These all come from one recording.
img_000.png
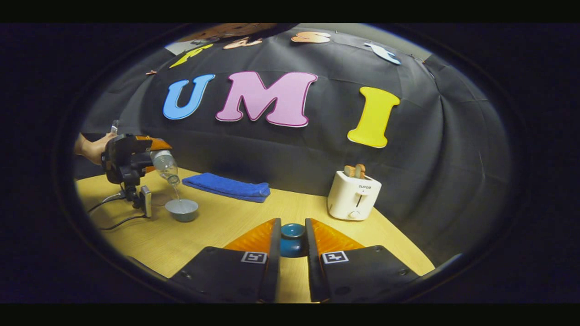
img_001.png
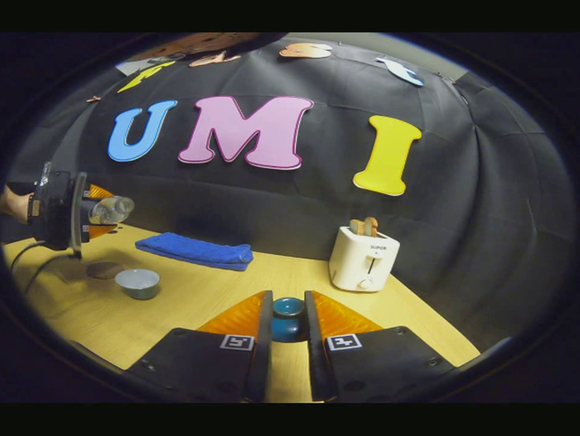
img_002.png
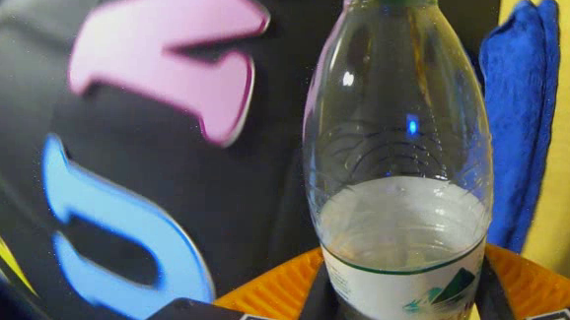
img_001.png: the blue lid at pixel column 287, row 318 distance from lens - 4.4 inches
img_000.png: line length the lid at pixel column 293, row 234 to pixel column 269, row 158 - 19.6 inches
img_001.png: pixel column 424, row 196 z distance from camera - 20.2 inches
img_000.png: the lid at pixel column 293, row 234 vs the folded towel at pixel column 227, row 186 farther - the folded towel
